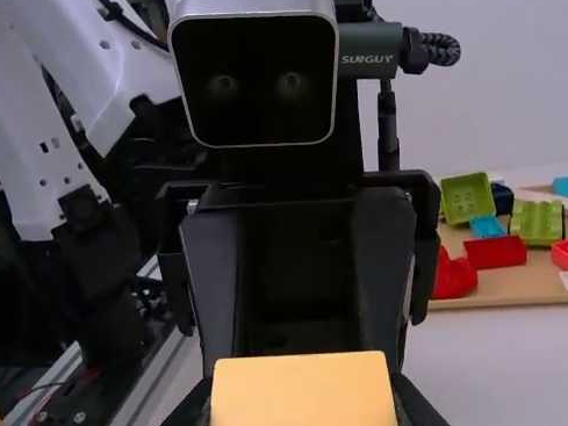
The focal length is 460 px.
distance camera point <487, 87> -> 731 millimeters.
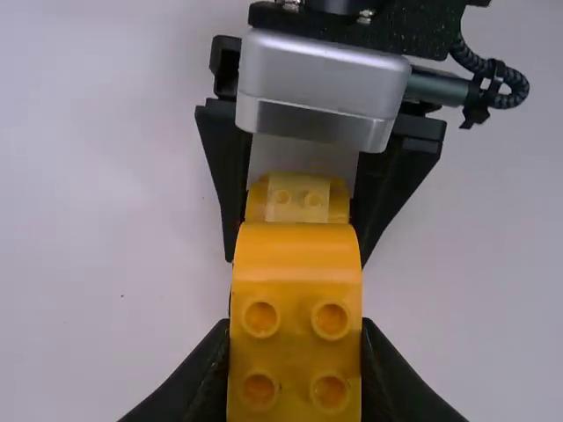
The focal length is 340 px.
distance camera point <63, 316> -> 197 millimeters.
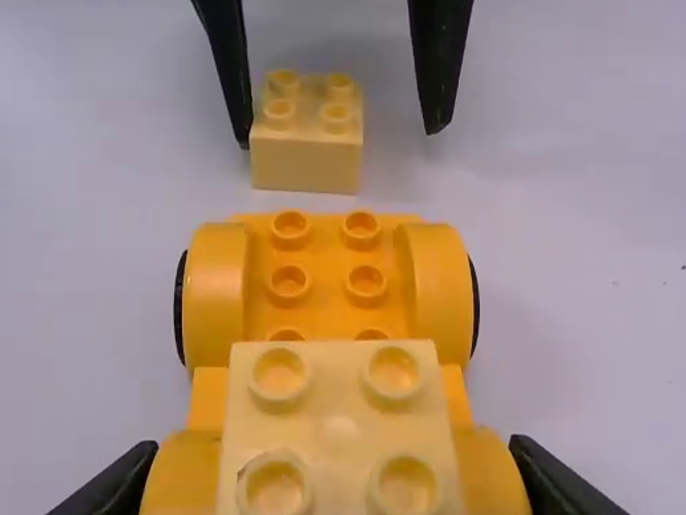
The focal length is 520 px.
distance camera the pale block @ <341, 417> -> 72 millimeters.
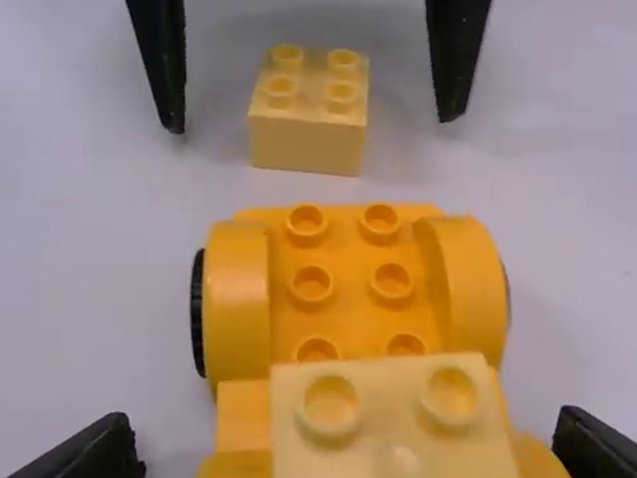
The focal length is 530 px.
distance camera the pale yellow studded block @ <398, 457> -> 66 millimeters.
